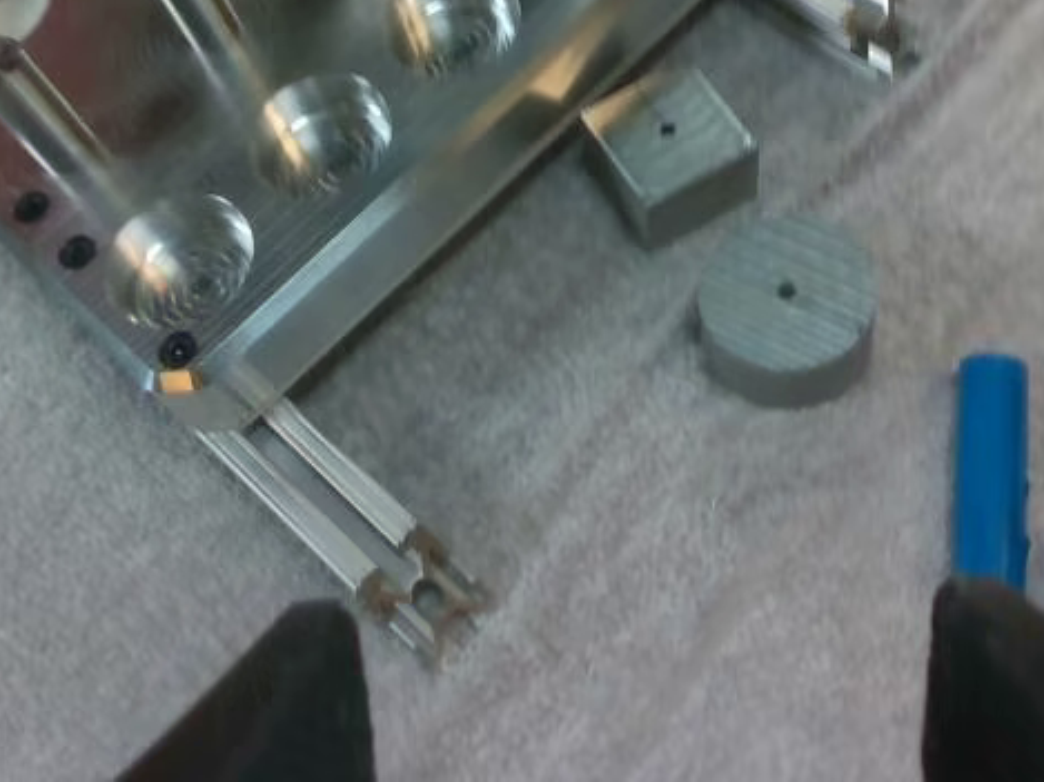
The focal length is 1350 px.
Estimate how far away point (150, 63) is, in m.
0.399
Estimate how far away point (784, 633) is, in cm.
35.6
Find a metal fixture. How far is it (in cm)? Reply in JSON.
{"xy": [361, 5], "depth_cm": 40.1}
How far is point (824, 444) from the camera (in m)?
0.379
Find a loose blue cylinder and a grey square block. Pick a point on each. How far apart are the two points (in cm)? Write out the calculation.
Loose blue cylinder: pixel (993, 468), depth ≈ 35.5 cm
Grey square block: pixel (668, 154), depth ≈ 39.7 cm
Gap in the image plane ≈ 11.9 cm
Depth gap = 39.7 − 35.5 = 4.2 cm
Distance = √(gap in the image plane² + depth gap²) = √(11.9² + 4.2²) = 12.6 cm
